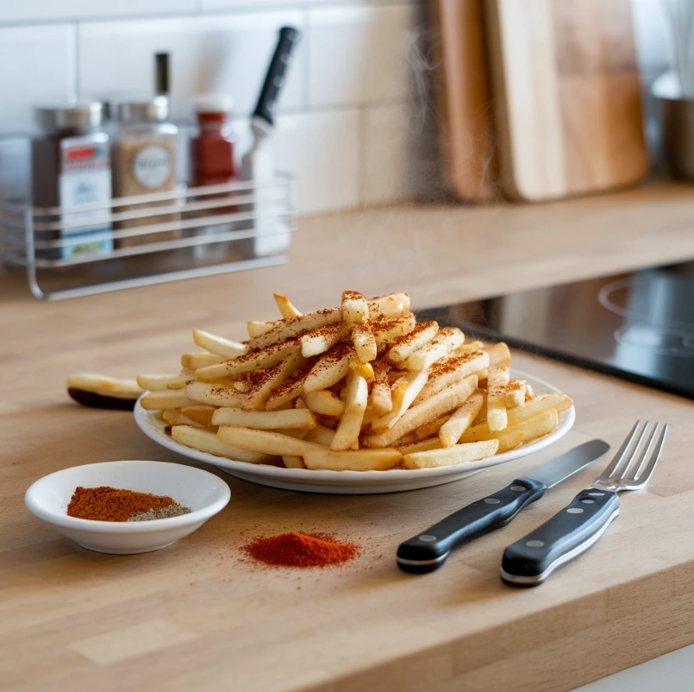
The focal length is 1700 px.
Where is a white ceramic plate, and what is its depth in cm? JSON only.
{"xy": [352, 478], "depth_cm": 94.3}
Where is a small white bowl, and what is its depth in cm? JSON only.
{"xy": [140, 481], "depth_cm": 96.2}
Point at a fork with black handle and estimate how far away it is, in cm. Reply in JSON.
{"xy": [584, 511], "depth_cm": 93.0}
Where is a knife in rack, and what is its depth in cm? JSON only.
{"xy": [264, 158], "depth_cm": 164.9}
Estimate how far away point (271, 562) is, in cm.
90.8
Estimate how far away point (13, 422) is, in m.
1.125
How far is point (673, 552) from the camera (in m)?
0.923
